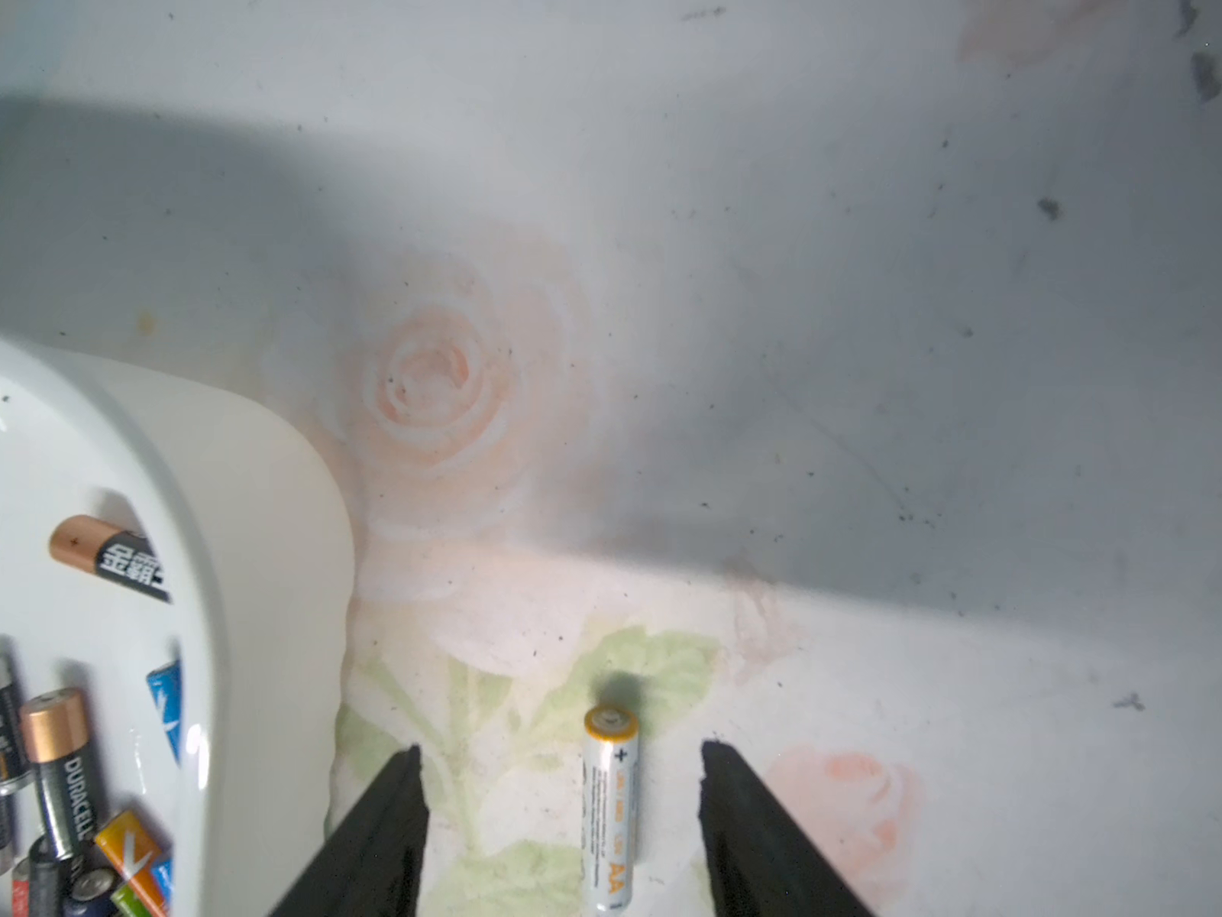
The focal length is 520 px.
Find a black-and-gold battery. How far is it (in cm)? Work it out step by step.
Position in the image: (56, 724)
Edges: (48, 692), (82, 849)
Size in pixels = √((82 - 48)² + (849 - 692)²) = 161 px
Actual size ≈ 5.1 cm
Depth = focal length × actual size / size in pixels = 520 × 5.1 / 161 = 16.5 cm
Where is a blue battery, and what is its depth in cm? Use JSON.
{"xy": [163, 679], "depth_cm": 15.6}
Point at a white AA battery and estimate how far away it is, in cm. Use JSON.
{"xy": [611, 727], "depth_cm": 13.3}
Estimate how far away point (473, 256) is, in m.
0.132
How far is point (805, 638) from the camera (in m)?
0.130
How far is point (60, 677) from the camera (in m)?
0.173
